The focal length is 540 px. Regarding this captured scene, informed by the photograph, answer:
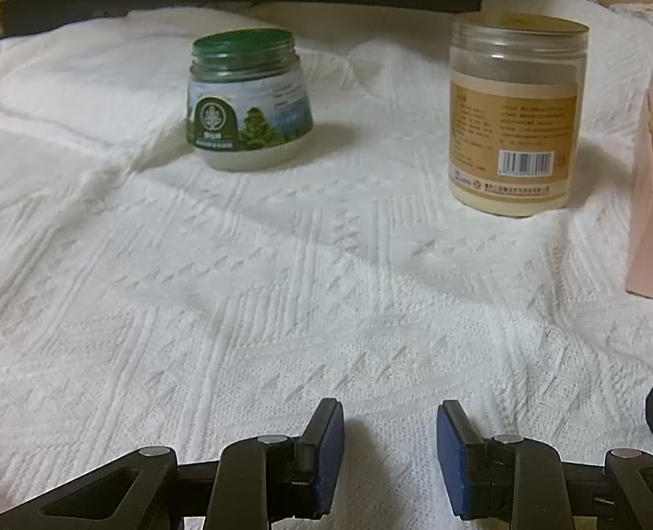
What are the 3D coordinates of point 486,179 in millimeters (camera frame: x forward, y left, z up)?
(269, -82, 45)

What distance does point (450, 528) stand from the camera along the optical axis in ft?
0.43

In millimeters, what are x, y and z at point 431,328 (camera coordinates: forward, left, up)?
(202, -40, -24)

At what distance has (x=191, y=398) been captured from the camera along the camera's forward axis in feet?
0.59

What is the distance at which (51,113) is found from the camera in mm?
474

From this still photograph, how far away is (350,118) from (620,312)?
26.1 centimetres

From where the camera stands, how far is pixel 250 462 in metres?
0.09

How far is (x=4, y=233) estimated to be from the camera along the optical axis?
289mm

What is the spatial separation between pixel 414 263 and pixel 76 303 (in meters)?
0.16

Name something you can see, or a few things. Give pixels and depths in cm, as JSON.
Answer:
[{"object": "white cloth", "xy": [170, 281], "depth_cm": 23.9}]

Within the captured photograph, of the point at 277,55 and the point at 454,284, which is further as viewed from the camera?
the point at 277,55

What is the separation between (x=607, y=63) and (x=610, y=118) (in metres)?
0.05

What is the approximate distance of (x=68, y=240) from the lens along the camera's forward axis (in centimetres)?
27.4

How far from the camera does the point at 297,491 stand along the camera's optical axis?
0.316 ft

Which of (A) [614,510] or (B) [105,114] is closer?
(A) [614,510]

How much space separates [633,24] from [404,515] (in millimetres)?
424

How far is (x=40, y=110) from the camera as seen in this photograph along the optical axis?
49.4 centimetres

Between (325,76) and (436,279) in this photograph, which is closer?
(436,279)
